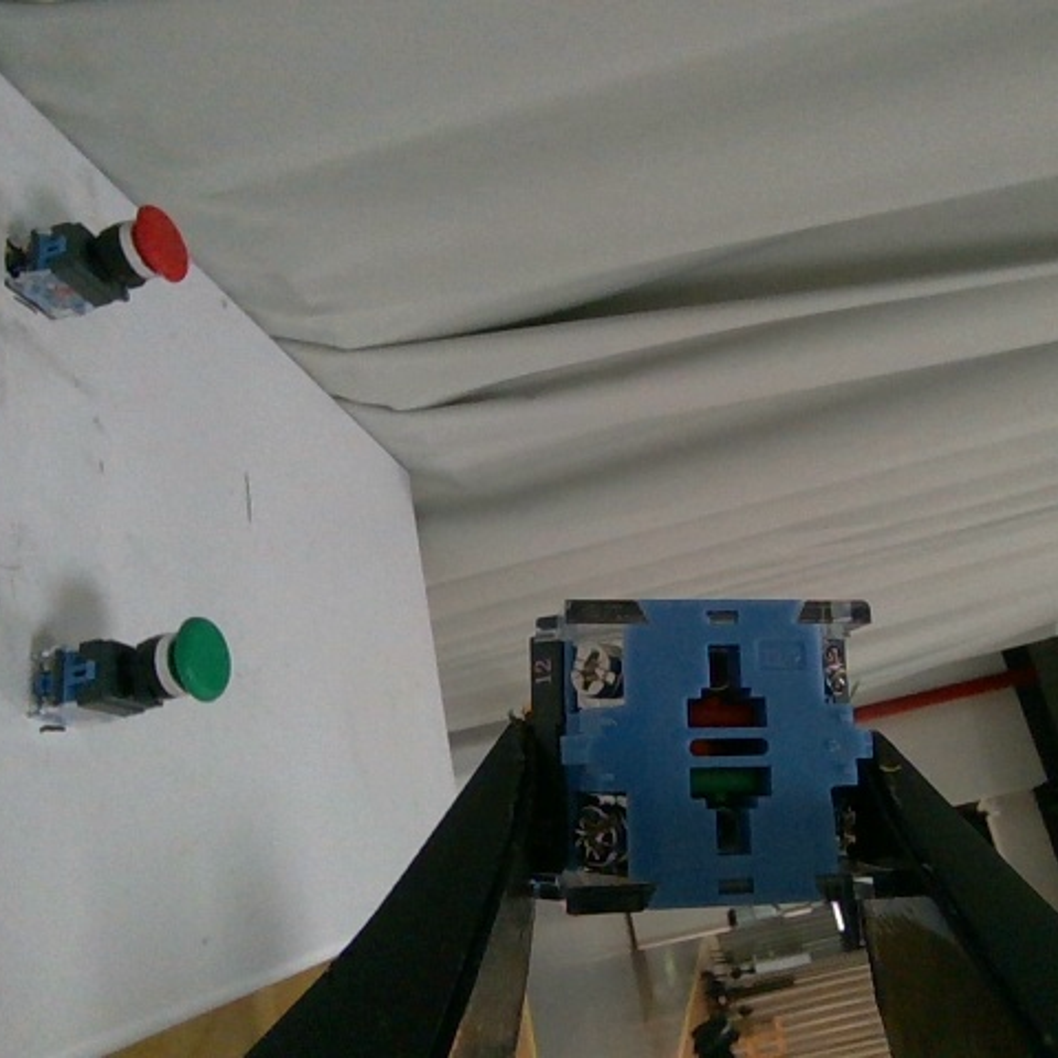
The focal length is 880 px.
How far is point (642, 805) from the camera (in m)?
0.087
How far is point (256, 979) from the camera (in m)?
0.483
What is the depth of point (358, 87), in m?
0.465
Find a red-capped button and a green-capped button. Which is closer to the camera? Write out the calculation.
Red-capped button: pixel (159, 243), depth ≈ 43.2 cm
Green-capped button: pixel (199, 651), depth ≈ 38.4 cm
Depths: 38.4 < 43.2
Closer: green-capped button
